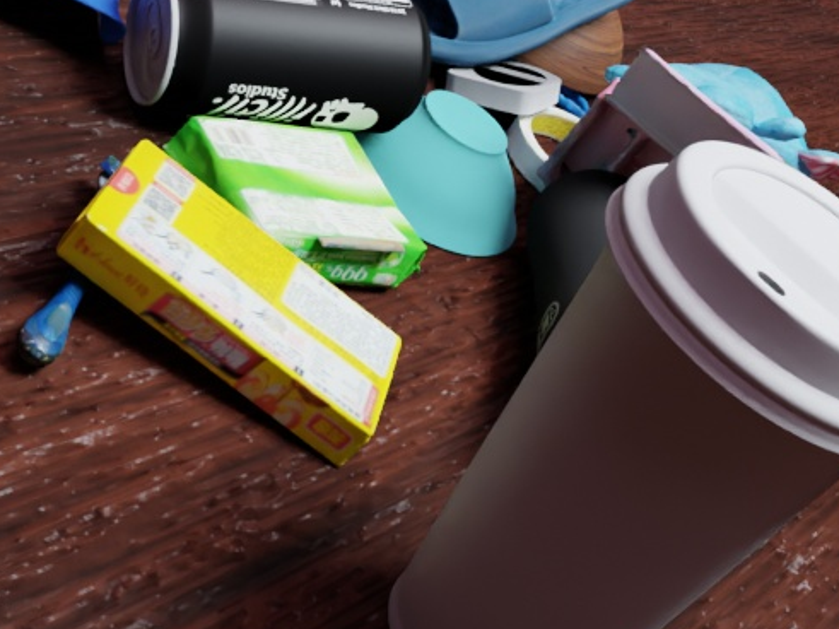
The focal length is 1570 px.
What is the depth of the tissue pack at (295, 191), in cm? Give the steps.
Edge pixels: (195, 116), (401, 282)
Physical size: about 13.1 cm
Size in pixels = sqrt((401 - 195)^2 + (282 - 116)^2) = 265 px
Distance = focal length * physical size / size in pixels = 1570 * 13.1 / 265 = 77.6 cm
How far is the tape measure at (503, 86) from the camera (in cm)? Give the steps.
Edge pixels: (445, 77), (559, 96)
Physical size: about 7.5 cm
Size in pixels = sqrt((559 - 445)^2 + (96 - 77)^2) = 116 px
Distance = focal length * physical size / size in pixels = 1570 * 7.5 / 116 = 101.5 cm
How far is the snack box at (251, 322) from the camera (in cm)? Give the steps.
Edge pixels: (97, 194), (384, 409)
Physical size: about 15.5 cm
Size in pixels = sqrt((384 - 97)^2 + (409 - 194)^2) = 359 px
Distance = focal length * physical size / size in pixels = 1570 * 15.5 / 359 = 67.8 cm
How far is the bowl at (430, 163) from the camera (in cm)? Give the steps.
Edge pixels: (412, 113), (506, 249)
Physical size: about 9.4 cm
Size in pixels = sqrt((506 - 412)^2 + (249 - 113)^2) = 165 px
Distance = focal length * physical size / size in pixels = 1570 * 9.4 / 165 = 89.4 cm
